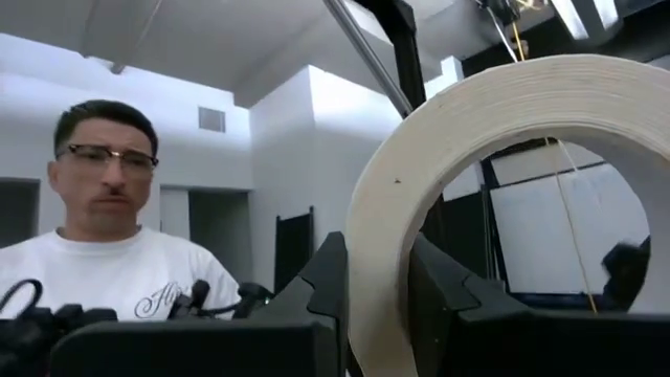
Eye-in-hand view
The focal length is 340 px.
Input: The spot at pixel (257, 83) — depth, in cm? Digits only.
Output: 321.5
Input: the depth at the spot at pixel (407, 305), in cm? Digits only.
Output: 8.9
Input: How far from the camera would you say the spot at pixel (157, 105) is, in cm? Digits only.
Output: 287.2
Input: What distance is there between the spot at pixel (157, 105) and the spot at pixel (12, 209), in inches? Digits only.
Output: 48.6
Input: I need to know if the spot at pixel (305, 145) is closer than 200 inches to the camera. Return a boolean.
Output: true
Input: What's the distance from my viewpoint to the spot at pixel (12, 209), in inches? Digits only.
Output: 87.9
